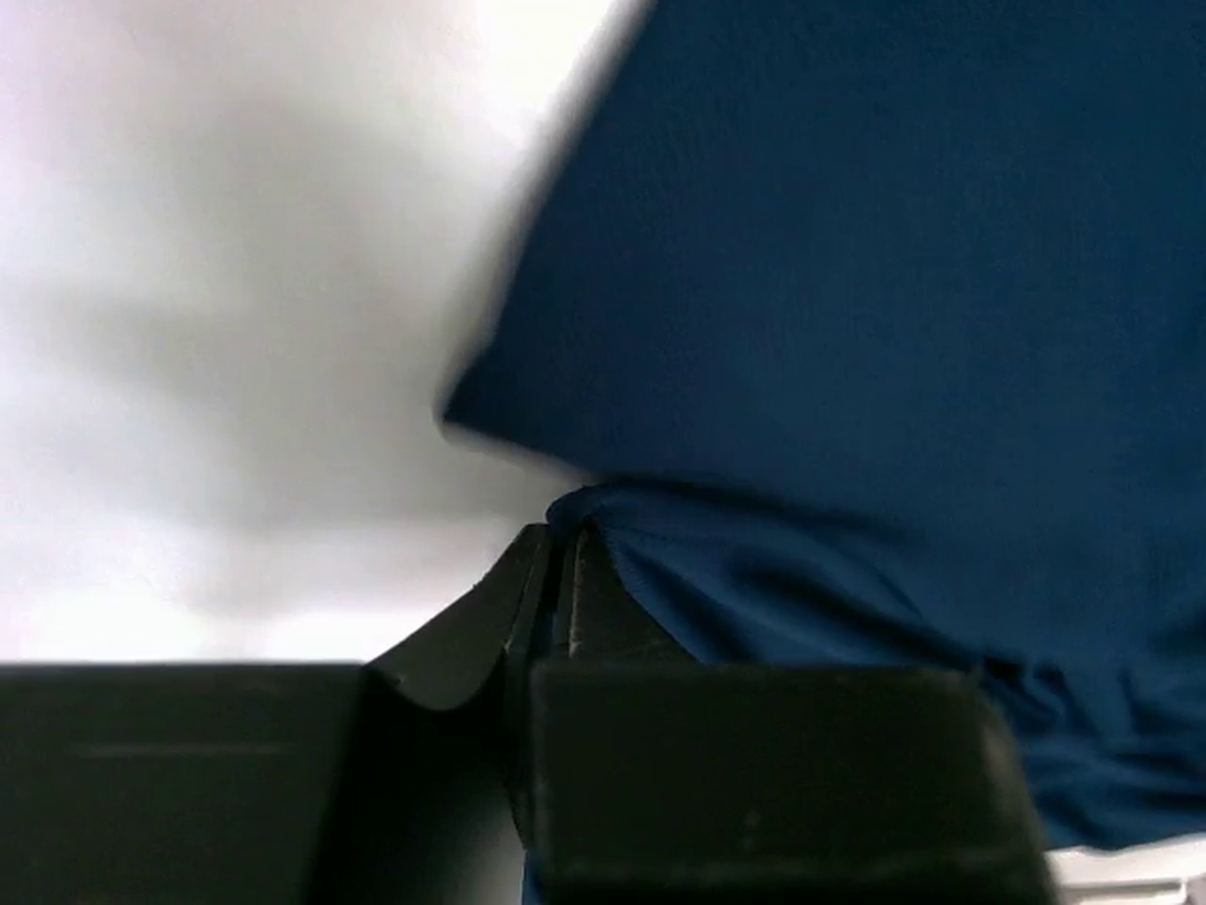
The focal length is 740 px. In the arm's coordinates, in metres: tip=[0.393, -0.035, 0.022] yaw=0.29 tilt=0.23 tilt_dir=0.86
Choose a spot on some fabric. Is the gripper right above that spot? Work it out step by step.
Fabric: pixel (856, 306)
Going straight down, the gripper lands at: (553, 500)
Gap right in the image ≈ 0.058 m
Gap up in the image ≈ 0.042 m
Image right, in the arm's axes = (cos(yaw), sin(yaw)) = (cos(0.29), sin(0.29)) = (0.958, 0.286)
Image up, in the arm's axes = (-sin(yaw), cos(yaw)) = (-0.286, 0.958)
Move = gap right * image right + gap up * image up = 0.058 * (0.958, 0.286) + 0.042 * (-0.286, 0.958) = (0.044, 0.057) m
Target = tip + move = (0.393, -0.035) + (0.044, 0.057) = (0.437, 0.022) m
Distance to move = sqrt(0.044^2 + 0.057^2) = 0.072 m
Lined up (within 0.02 m)? 0.072 >= 0.02, so no
